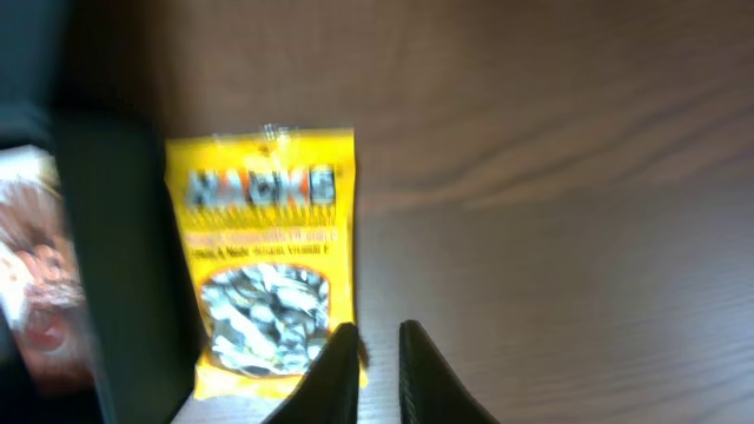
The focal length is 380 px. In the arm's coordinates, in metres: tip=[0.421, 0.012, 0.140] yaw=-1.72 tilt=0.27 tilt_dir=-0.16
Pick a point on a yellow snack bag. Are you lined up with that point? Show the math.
Yellow snack bag: pixel (260, 186)
Spot straight below the gripper: (374, 226)
Offset right in the image ≈ -0.068 m
Offset up in the image ≈ 0.026 m
Image right, in the arm's axes = (cos(yaw), sin(yaw)) = (cos(-1.72), sin(-1.72)) = (-0.149, -0.989)
Image up, in the arm's axes = (-sin(yaw), cos(yaw)) = (0.989, -0.149)
Move = offset right * image right + offset up * image up = -0.068 * (-0.149, -0.989) + 0.026 * (0.989, -0.149) = (0.036, 0.063) m
Target = tip + move = (0.421, 0.012) + (0.036, 0.063) = (0.457, 0.075) m
Length of the move = sqrt(0.036^2 + 0.063^2) = 0.073 m
Lined up (within 0.02 m)? 0.073 >= 0.02, so no
